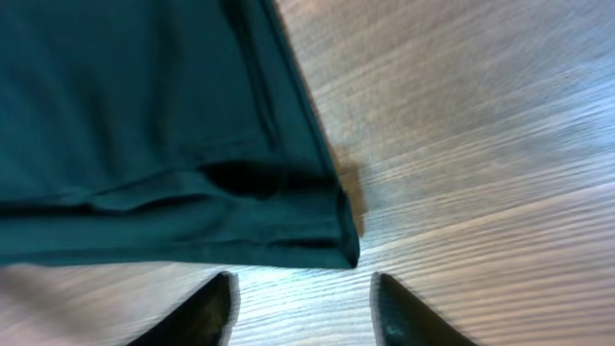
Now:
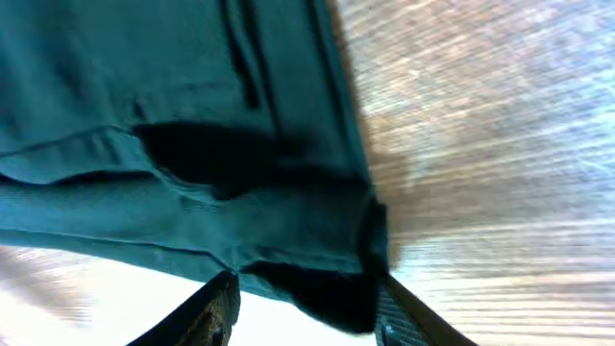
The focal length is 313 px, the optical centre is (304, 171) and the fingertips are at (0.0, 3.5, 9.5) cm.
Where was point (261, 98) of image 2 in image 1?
[277, 145]
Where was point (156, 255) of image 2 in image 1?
[204, 251]
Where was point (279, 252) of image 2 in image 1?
[292, 228]
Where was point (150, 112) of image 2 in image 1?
[208, 157]
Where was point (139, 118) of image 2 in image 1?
[201, 161]
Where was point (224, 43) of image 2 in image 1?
[256, 118]
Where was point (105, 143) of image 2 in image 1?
[174, 179]
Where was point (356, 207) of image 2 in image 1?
[332, 194]
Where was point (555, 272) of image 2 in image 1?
[447, 225]
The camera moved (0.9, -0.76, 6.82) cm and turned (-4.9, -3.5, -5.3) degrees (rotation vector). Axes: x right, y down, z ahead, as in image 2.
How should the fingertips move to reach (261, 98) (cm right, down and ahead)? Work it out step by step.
Match in image 1: (277, 145)
Lens distortion: small
Without the rotation = (277, 145) rotated by (4.9, 3.5, 5.3) degrees = (300, 116)
Parallax in x = 300 − 261 = 39 px
Pixels from centre = 300 − 304 = -4 px
Depth = (focal length × move right − pixels from centre × move ahead) ÷ parallax = (313 × 0.9 − (-4) × 6.82) ÷ 39 = (281.7 − (-27.28)) ÷ 39 = 308.98 ÷ 39 = 7.9 cm
Right of the camera = (x − centre x) × depth ÷ focal length = (261 − 304) × 7.9 ÷ 313 = -1.1 cm
Down from the camera = (y − centre y) × depth ÷ focal length = (98 − 171) × 7.9 ÷ 313 = -1.8 cm
Offset = (right, down, depth) − fingertips = (-1.1, -1.8, 7.9) − (0.0, 3.5, 9.5) = (-1.1, -5.3, -1.6) cm
Between the fingers? no
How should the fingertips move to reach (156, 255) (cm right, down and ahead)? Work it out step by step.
Match in image 1: (204, 251)
Lens distortion: small
Without the rotation = (204, 251) rotated by (4.9, 3.5, 5.3) degrees = (221, 214)
Parallax in x = 221 − 156 = 65 px
Pixels from centre = 221 − 304 = -83 px
Depth = (focal length × move right − pixels from centre × move ahead) ÷ parallax = (313 × 0.9 − (-83) × 6.82) ÷ 65 = (281.7 − (-566.06)) ÷ 65 = 847.76 ÷ 65 = 13.0 cm
Right of the camera = (x − centre x) × depth ÷ focal length = (156 − 304) × 13.0 ÷ 313 = -6.1 cm
Down from the camera = (y − centre y) × depth ÷ focal length = (255 − 171) × 13.0 ÷ 313 = 3.5 cm
Offset = (right, down, depth) − fingertips = (-6.1, 3.5, 13.0) − (0.0, 3.5, 9.5) = (-6.1, 0.0, 3.5) cm
Between the fingers? no
